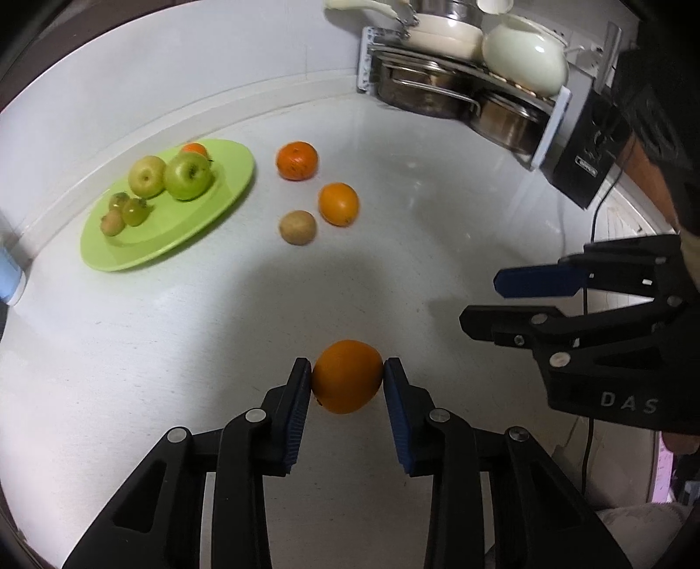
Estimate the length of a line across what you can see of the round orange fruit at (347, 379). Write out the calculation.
True size ≈ 3.4 cm
Edges: (343, 414), (352, 339)
Size in pixels = sqrt((352 - 343)^2 + (414 - 339)^2) = 76 px
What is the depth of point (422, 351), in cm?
16.3
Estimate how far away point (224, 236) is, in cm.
20.8
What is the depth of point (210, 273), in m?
0.19
